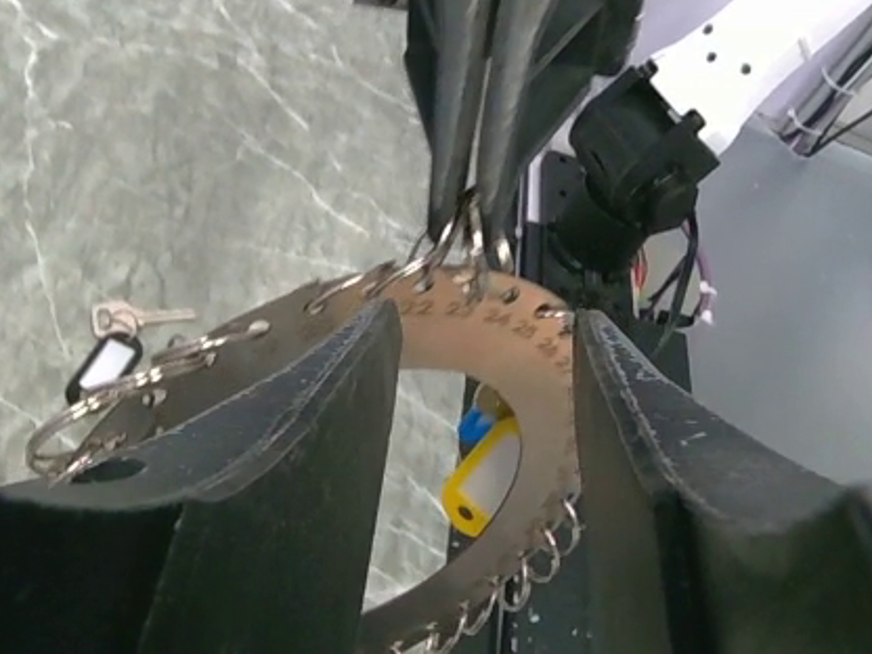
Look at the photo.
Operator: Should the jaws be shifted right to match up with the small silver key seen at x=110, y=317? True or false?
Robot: False.
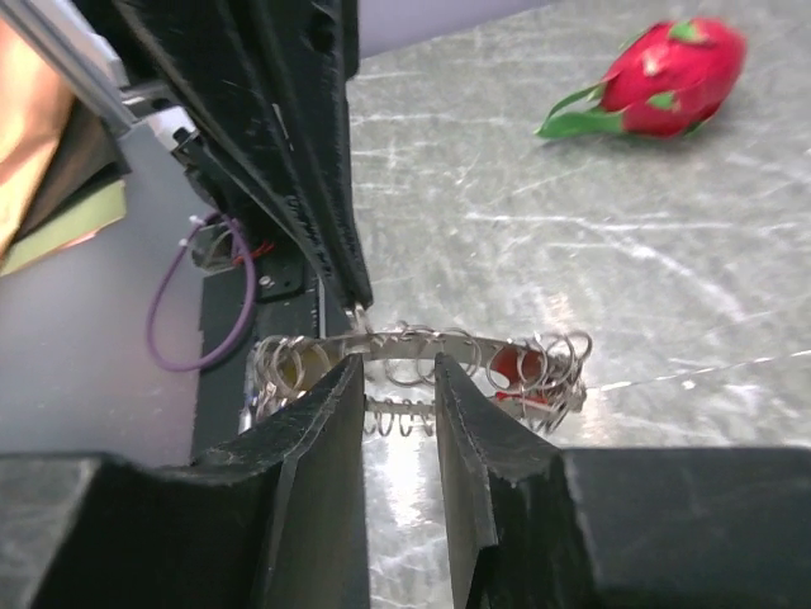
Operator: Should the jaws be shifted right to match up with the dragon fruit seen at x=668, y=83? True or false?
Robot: True.
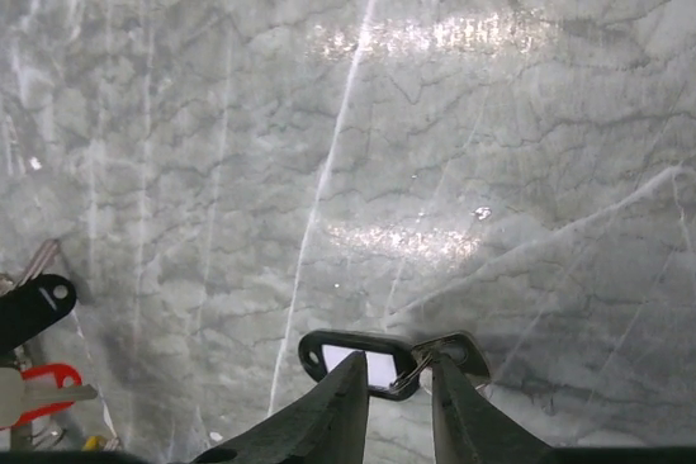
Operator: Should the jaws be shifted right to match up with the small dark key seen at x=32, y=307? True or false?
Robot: False.
